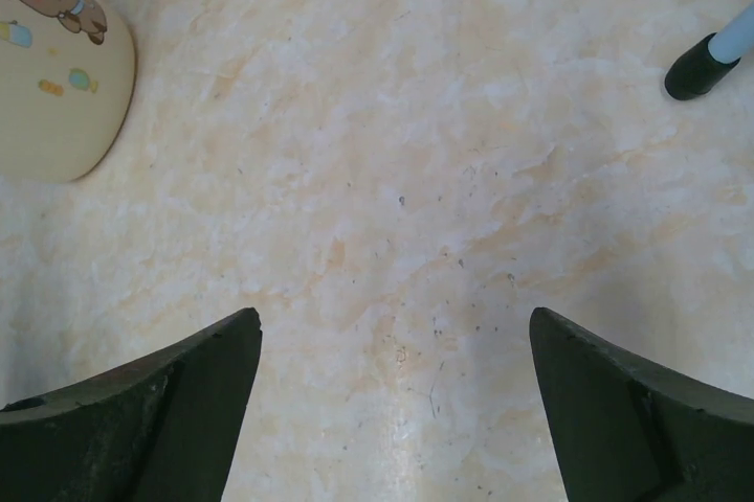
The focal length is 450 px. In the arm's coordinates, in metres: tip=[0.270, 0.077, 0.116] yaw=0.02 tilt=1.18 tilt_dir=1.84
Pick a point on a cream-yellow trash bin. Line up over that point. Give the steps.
Cream-yellow trash bin: pixel (46, 47)
Spot straight below the gripper: (500, 333)
Gap right in the picture: about -0.352 m
Gap up in the picture: about 0.245 m
Picture right, in the arm's axes = (cos(yaw), sin(yaw)) = (cos(0.02), sin(0.02)) = (1.000, 0.020)
Picture up, in the arm's axes = (-sin(yaw), cos(yaw)) = (-0.020, 1.000)
Move = gap right * picture right + gap up * picture up = -0.352 * (1.000, 0.020) + 0.245 * (-0.020, 1.000) = (-0.357, 0.238) m
Goal = tip + move = (0.270, 0.077) + (-0.357, 0.238) = (-0.087, 0.315) m
Length of the move = sqrt((-0.357)^2 + 0.238^2) = 0.429 m
Lined up before the move (within 0.02 m)? 0.429 >= 0.02, so no
